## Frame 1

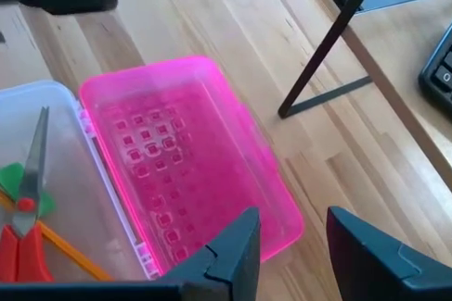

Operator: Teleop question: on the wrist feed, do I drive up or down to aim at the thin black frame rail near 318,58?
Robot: Up.
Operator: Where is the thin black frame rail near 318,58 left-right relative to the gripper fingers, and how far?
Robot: Right: 3 centimetres.
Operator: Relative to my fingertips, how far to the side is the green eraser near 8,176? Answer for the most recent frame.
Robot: Left: 22 centimetres.
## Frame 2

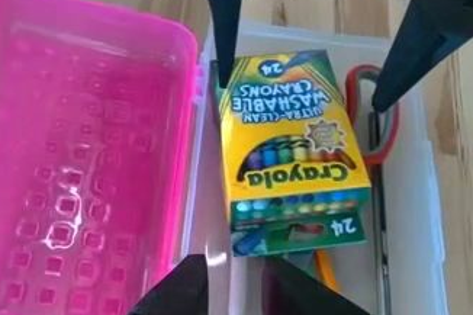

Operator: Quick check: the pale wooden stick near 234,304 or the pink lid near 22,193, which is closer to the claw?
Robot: The pale wooden stick.
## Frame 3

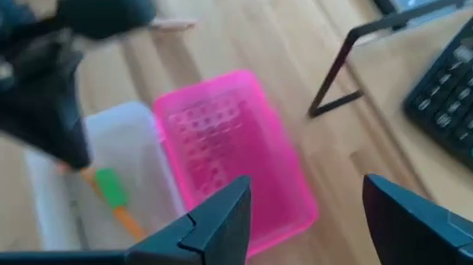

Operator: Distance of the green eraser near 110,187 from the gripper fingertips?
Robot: 32 centimetres.
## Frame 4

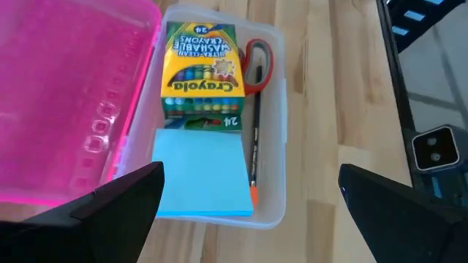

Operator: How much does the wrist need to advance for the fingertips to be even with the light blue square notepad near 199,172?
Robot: 7 centimetres.
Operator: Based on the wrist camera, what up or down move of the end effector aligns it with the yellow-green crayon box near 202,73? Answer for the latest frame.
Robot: Up: 3 centimetres.
